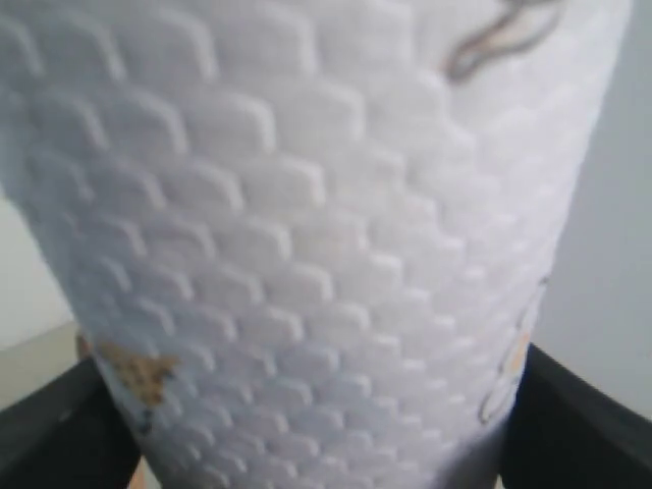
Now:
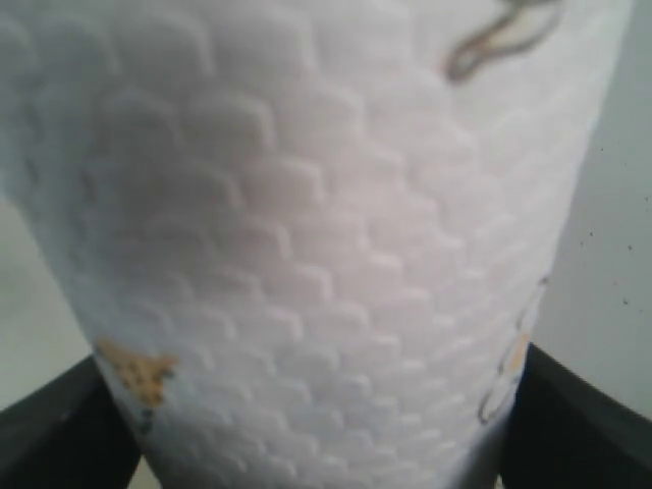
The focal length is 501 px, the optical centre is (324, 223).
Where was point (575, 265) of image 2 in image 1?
hidden
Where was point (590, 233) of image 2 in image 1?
hidden
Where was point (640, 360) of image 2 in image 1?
hidden
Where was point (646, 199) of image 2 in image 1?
hidden
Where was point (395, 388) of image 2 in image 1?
moved
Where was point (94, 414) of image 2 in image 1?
on the gripper
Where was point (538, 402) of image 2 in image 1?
on the gripper
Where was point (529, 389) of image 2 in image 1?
on the gripper
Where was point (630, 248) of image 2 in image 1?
hidden
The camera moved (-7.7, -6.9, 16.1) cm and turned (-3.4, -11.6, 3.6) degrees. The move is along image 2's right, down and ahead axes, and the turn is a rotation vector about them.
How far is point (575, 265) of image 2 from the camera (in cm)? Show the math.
Same point in image 1: hidden, so can't triangulate
Depth ≈ 43.4 cm
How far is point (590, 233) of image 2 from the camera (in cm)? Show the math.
Same point in image 1: hidden, so can't triangulate
Depth ≈ 41.5 cm
